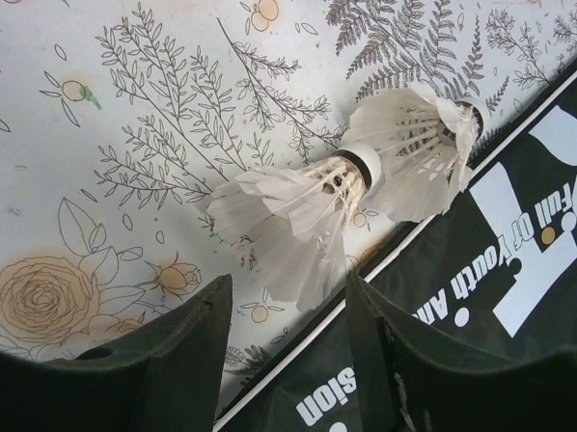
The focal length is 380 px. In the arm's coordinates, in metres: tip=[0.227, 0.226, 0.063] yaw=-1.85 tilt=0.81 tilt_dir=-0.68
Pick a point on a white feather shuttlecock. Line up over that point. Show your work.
White feather shuttlecock: pixel (423, 134)
Spot straight below the gripper: (276, 276)
Offset right in the picture ≈ 0.075 m
Offset up in the picture ≈ 0.063 m
Picture right, in the arm's axes = (cos(yaw), sin(yaw)) = (cos(-1.85), sin(-1.85)) = (-0.276, -0.961)
Picture up, in the arm's axes = (-sin(yaw), cos(yaw)) = (0.961, -0.276)
Move = offset right × picture right + offset up × picture up = 0.075 × (-0.276, -0.961) + 0.063 × (0.961, -0.276) = (0.040, -0.089) m
Goal = tip + move = (0.227, 0.226) + (0.040, -0.089) = (0.267, 0.137) m
Length of the move = √(0.040² + (-0.089)²) = 0.098 m
Lined up to begin with (within 0.02 m)? 0.098 ≥ 0.02, so no
